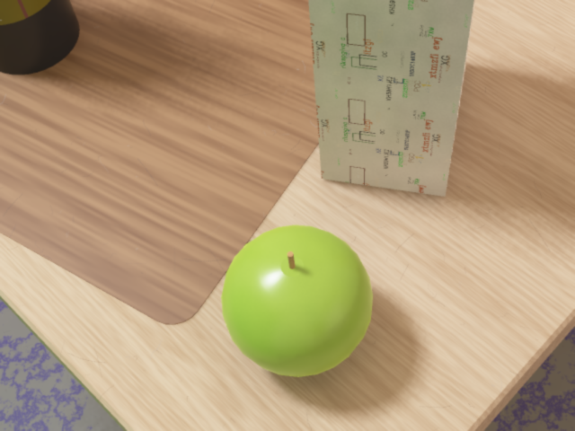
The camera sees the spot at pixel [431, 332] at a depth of 0.39 metres.
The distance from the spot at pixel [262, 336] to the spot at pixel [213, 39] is 0.22 metres.
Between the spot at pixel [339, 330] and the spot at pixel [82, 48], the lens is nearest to the spot at pixel [339, 330].
